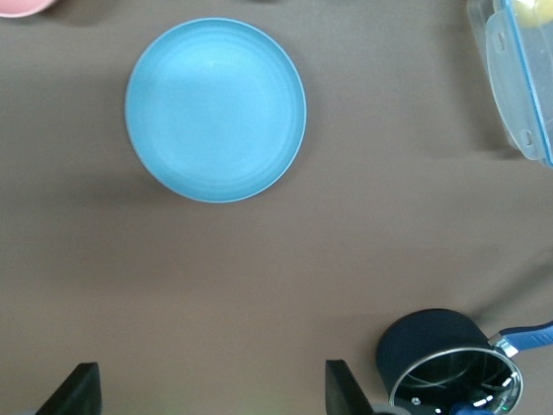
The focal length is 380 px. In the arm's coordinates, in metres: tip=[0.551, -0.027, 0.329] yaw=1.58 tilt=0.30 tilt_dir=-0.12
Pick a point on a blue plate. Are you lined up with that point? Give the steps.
Blue plate: at (215, 109)
Where the gripper would land: (238, 167)
Error right in the picture ≈ -0.025 m
Error up in the picture ≈ 0.067 m
Picture right, in the arm's axes = (cos(yaw), sin(yaw)) = (cos(1.58), sin(1.58)) = (-0.009, 1.000)
Picture up, in the arm's axes = (-sin(yaw), cos(yaw)) = (-1.000, -0.009)
Move = error right * picture right + error up * picture up = -0.025 * (-0.009, 1.000) + 0.067 * (-1.000, -0.009) = (-0.067, -0.026) m
Goal = tip + move = (0.551, -0.027) + (-0.067, -0.026) = (0.484, -0.053) m
Distance to move = sqrt((-0.067)^2 + (-0.026)^2) = 0.072 m
Lined up (within 0.02 m)? 0.072 >= 0.02, so no
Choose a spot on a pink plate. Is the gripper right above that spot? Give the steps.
Pink plate: at (10, 5)
Where the gripper would land: (238, 167)
Error right in the picture ≈ -0.222 m
Error up in the picture ≈ 0.171 m
Picture right, in the arm's axes = (cos(yaw), sin(yaw)) = (cos(1.58), sin(1.58)) = (-0.009, 1.000)
Picture up, in the arm's axes = (-sin(yaw), cos(yaw)) = (-1.000, -0.009)
Move = error right * picture right + error up * picture up = -0.222 * (-0.009, 1.000) + 0.171 * (-1.000, -0.009) = (-0.169, -0.224) m
Goal = tip + move = (0.551, -0.027) + (-0.169, -0.224) = (0.382, -0.251) m
Distance to move = sqrt((-0.169)^2 + (-0.224)^2) = 0.281 m
Lined up (within 0.02 m)? 0.281 >= 0.02, so no
